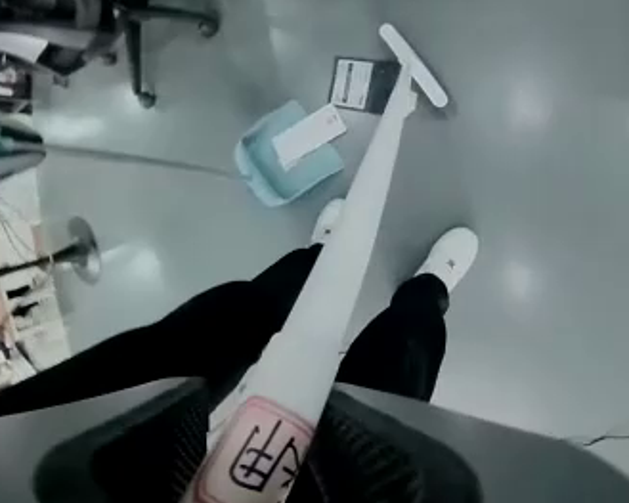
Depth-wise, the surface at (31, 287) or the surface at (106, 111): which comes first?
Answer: the surface at (106, 111)
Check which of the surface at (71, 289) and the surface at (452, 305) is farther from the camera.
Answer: the surface at (71, 289)
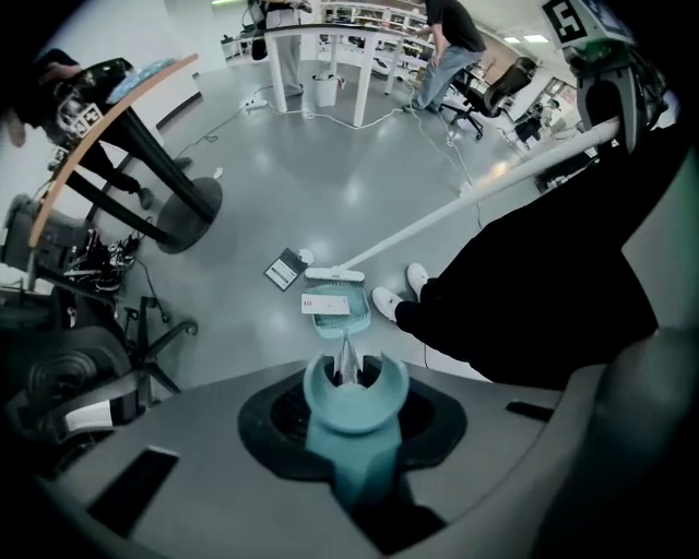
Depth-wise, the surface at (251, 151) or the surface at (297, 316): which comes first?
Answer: the surface at (297, 316)
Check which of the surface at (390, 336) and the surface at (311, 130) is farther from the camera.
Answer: the surface at (311, 130)
